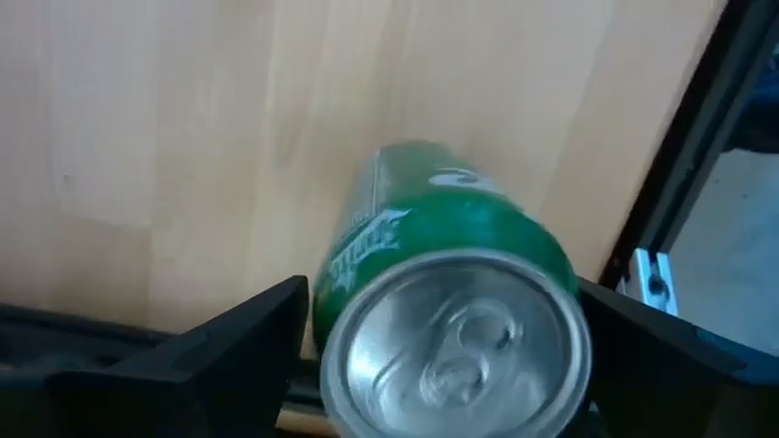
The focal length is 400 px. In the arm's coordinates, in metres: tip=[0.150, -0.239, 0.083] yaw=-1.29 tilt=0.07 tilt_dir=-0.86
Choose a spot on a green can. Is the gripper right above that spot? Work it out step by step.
Green can: at (420, 248)
Spot straight below the gripper: (429, 291)
Gap right in the picture ≈ -0.007 m
Gap up in the picture ≈ 0.026 m
Picture right, in the arm's axes = (cos(yaw), sin(yaw)) = (cos(-1.29), sin(-1.29)) = (0.277, -0.961)
Picture up, in the arm's axes = (-sin(yaw), cos(yaw)) = (0.961, 0.277)
Move = gap right × picture right + gap up × picture up = -0.007 × (0.277, -0.961) + 0.026 × (0.961, 0.277) = (0.023, 0.014) m
Goal = tip + move = (0.150, -0.239) + (0.023, 0.014) = (0.173, -0.225) m
Length of the move = √(0.023² + 0.014²) = 0.027 m
Lined up (within 0.02 m)? 0.027 ≥ 0.02, so no
